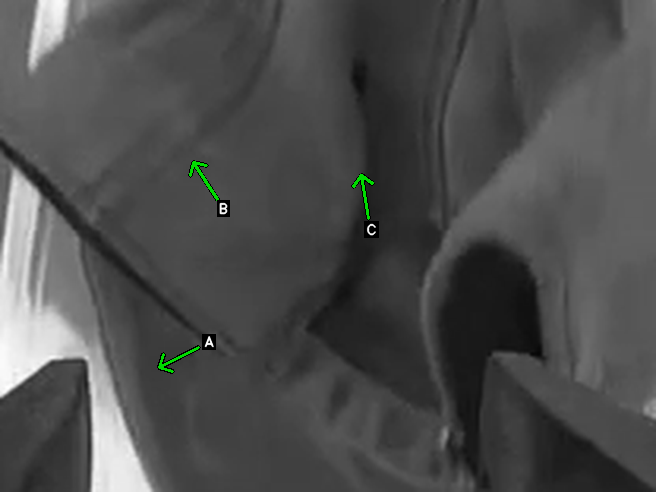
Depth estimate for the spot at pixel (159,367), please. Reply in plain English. About 27.4 centimeters.
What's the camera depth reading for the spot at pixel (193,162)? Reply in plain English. Around 25.3 centimeters.
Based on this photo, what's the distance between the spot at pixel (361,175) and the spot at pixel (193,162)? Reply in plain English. 4.2 centimeters or so.
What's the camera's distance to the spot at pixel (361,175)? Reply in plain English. 26.0 centimeters.
